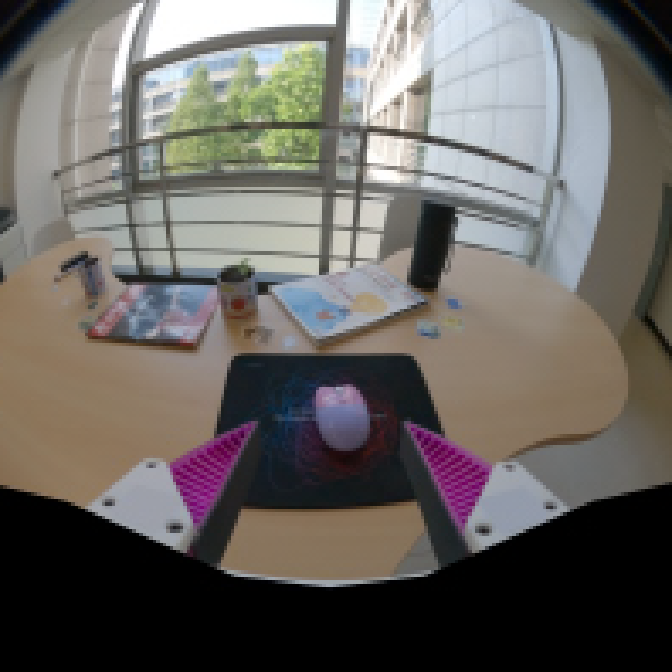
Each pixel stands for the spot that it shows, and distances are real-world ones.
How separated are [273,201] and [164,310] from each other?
4.603ft

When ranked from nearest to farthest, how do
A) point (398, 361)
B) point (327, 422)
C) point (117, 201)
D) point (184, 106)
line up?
point (327, 422) → point (398, 361) → point (184, 106) → point (117, 201)

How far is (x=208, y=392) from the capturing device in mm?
400

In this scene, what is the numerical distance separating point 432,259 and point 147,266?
2258 mm

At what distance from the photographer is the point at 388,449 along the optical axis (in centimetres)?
35.2

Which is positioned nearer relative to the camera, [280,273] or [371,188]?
[371,188]

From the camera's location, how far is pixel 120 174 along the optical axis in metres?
1.519

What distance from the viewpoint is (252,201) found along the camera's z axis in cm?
169.5

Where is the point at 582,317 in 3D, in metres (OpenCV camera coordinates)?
(0.754, -0.042, 0.666)

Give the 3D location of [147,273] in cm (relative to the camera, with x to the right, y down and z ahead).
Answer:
(-151.0, -48.3, 199.7)

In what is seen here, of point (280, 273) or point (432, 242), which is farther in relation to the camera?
point (280, 273)

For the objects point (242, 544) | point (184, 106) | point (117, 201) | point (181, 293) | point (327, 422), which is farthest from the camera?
point (117, 201)

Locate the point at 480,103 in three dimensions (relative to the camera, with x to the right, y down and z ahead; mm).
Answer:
(1055, -1633, 1415)

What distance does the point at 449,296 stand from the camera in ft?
2.195

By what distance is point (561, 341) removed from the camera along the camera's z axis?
22.23 inches

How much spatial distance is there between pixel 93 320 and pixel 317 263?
1568mm

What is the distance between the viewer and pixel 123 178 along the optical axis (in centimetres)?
153.8

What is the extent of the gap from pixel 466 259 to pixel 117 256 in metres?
2.574

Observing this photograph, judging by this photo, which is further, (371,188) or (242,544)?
(371,188)

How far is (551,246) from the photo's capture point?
156.9 centimetres

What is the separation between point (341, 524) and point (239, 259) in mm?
1934

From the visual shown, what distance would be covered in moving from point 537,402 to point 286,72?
1949mm

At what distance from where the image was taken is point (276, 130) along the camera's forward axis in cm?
142.5
